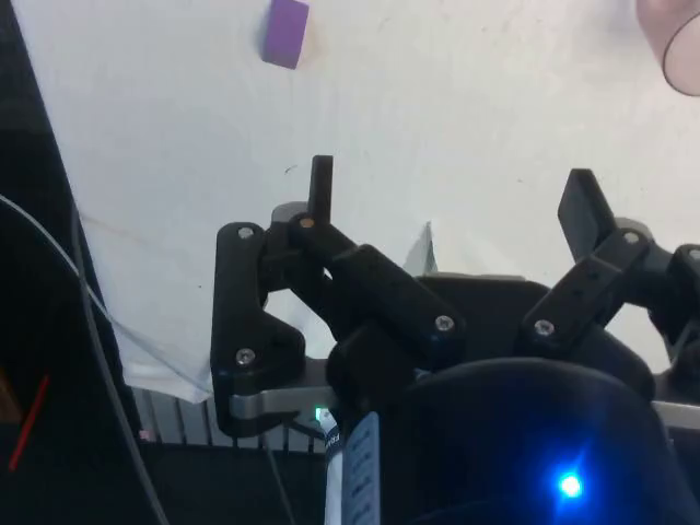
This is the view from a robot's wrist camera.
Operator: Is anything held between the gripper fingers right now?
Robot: No, the gripper is open and empty.
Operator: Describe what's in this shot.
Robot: A black two-fingered gripper with a glowing blue light sits open over a white-covered surface with a purple block at the top and a pinkish cup at the upper right, with cables over a dark area on the left.
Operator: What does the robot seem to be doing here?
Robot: It may be getting ready to pick something up from the white surface, though the photo alone doesn't make the task certain.
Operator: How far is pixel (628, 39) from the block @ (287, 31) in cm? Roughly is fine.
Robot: 27 cm
